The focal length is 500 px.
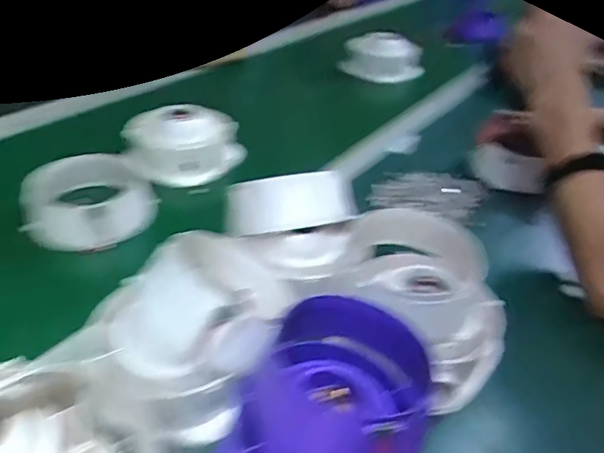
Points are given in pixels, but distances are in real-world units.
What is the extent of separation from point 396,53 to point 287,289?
686 millimetres

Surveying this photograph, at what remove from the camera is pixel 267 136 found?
117.4 cm

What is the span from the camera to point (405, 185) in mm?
652

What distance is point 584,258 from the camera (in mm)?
497

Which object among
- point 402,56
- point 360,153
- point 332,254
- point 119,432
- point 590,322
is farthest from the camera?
point 402,56

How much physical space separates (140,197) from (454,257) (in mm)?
354

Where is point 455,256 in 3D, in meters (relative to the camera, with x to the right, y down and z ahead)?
(0.139, 0.027, 0.447)

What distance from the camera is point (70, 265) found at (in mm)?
835

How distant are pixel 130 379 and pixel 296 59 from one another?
0.934m

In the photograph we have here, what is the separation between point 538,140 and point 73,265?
0.732 meters

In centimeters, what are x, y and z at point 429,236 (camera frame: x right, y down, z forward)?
(11.9, 0.9, 46.2)

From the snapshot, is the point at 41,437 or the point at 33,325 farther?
the point at 33,325

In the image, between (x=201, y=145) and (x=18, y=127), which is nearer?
(x=201, y=145)

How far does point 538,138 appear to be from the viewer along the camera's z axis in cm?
60.0

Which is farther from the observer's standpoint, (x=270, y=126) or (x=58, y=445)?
(x=270, y=126)

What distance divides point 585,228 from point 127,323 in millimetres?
434

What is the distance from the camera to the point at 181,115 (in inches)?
26.42

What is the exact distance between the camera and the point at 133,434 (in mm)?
357

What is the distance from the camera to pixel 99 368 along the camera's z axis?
36.5cm

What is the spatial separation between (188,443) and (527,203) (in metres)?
0.519

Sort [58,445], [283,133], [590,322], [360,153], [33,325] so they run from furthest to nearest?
[283,133] > [33,325] > [360,153] > [590,322] > [58,445]

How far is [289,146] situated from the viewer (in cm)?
116.3

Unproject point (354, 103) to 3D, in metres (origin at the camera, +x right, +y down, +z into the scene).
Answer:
(0.115, -0.269, 1.083)
